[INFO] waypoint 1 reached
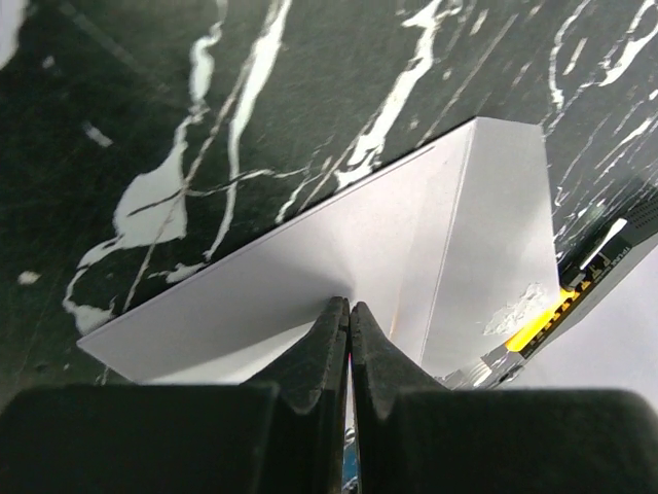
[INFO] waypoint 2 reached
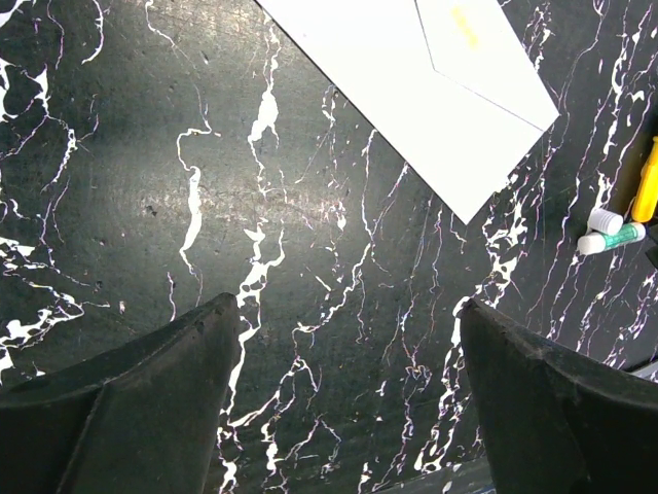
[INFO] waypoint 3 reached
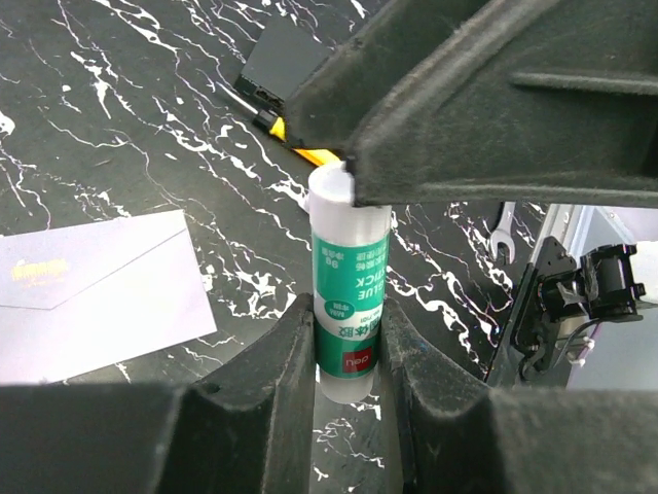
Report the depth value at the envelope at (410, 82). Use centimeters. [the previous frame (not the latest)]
27.0 cm

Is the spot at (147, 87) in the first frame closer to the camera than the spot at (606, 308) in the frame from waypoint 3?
yes

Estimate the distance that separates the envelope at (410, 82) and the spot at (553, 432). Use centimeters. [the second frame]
23.4 cm

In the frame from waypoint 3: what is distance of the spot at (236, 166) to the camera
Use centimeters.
43.5 cm

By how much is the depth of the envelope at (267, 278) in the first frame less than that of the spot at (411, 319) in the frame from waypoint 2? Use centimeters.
24.1 cm

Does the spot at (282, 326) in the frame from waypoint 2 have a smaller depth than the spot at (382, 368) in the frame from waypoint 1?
no

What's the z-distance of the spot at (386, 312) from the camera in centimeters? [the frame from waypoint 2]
34.1 cm

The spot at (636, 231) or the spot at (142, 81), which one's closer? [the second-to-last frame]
the spot at (142, 81)

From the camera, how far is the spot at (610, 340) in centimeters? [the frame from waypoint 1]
66.0 cm

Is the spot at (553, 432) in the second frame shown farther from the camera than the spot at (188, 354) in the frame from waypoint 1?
no

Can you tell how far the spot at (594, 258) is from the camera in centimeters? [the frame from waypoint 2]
42.7 cm

